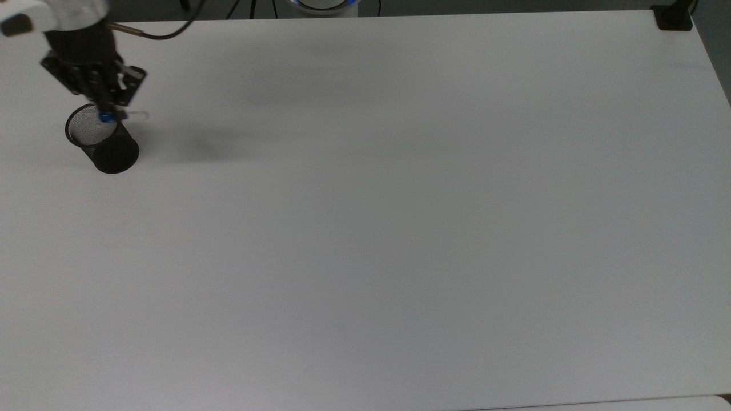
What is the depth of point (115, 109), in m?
0.706
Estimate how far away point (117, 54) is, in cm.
63.6
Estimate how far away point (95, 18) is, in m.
0.567
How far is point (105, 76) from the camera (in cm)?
65.0
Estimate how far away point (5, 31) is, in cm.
53.2
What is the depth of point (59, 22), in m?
0.549
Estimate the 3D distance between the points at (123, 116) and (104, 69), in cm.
9.3
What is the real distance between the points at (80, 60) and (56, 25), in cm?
5.4
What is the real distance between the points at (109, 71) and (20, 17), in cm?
12.1
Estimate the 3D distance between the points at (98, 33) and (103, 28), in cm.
1.3
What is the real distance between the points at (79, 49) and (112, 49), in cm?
4.1
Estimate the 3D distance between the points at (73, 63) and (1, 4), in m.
0.093
